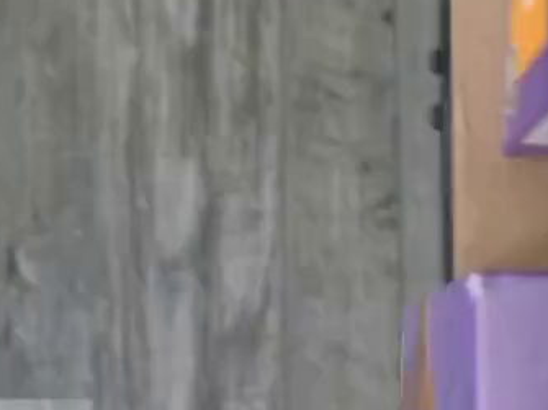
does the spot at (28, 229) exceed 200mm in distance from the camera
Yes
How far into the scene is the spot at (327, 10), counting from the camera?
405mm or so.
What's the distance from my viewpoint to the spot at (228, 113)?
The camera is 404mm from the spot at (228, 113).
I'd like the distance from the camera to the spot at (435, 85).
That's 398mm.
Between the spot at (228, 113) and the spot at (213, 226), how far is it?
About 46mm apart.
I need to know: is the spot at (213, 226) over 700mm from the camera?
No
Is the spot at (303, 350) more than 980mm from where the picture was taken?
No
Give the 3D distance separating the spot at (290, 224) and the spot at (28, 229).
They're about 104mm apart.
